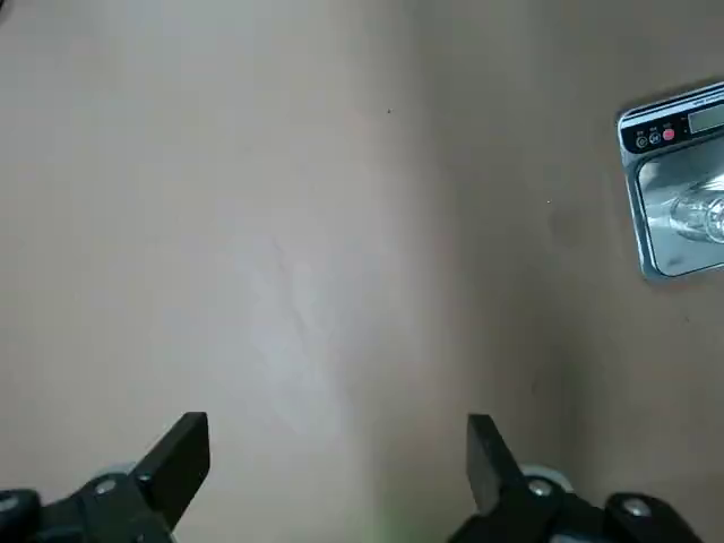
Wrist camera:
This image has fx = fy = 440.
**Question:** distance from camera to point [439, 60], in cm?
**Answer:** It's 50.7cm away.

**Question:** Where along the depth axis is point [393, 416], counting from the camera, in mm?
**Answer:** The camera is 599mm from point [393, 416].

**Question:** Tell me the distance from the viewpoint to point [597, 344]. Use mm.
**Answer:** Depth: 559mm.

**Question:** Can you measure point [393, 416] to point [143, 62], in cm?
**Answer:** Straight line: 55.2cm.

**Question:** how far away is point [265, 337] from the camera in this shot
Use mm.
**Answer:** 589mm.

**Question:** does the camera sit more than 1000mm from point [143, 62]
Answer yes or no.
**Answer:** no

